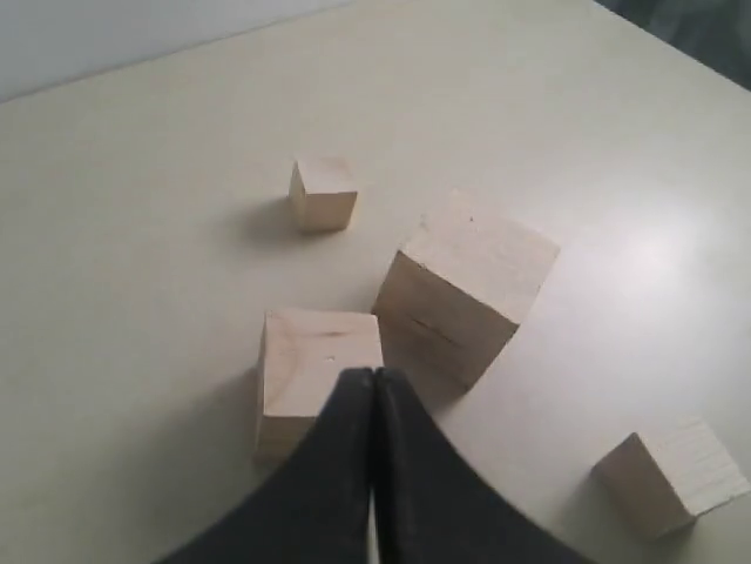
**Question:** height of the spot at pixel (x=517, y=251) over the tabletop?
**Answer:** It's 0.075 m up.

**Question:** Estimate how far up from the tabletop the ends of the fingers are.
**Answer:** I'd estimate 0.206 m.

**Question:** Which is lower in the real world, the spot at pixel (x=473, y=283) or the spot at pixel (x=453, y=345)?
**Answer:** It's the spot at pixel (x=453, y=345).

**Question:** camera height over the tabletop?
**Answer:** It's 0.315 m up.

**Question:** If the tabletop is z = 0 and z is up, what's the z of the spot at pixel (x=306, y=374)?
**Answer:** Its height is 0.056 m.

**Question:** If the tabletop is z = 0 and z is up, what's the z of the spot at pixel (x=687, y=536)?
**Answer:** It's 0.000 m up.

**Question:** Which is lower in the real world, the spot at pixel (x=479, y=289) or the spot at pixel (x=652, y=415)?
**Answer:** The spot at pixel (x=652, y=415) is lower.

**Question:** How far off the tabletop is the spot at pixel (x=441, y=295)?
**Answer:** Its height is 0.064 m.

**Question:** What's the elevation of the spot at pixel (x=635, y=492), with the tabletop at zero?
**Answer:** It's 0.020 m up.

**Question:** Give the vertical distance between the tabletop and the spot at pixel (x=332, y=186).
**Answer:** Its height is 0.040 m.

